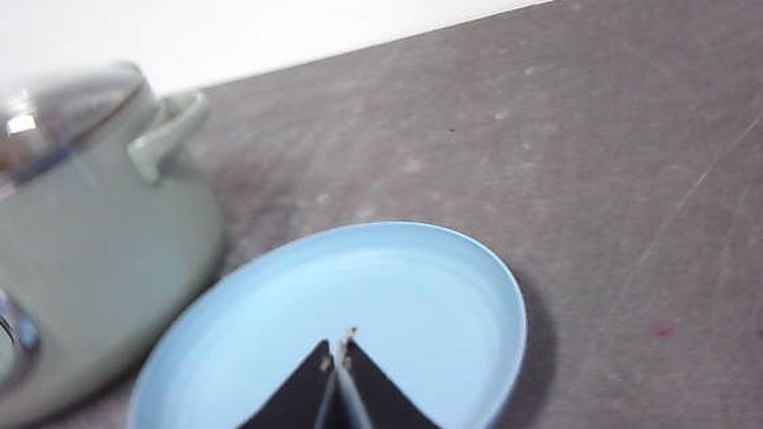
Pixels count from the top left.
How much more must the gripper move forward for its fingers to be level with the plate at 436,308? About 6.9 inches, forward only.
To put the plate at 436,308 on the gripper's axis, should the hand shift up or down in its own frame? Go down.
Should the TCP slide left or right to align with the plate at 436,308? right
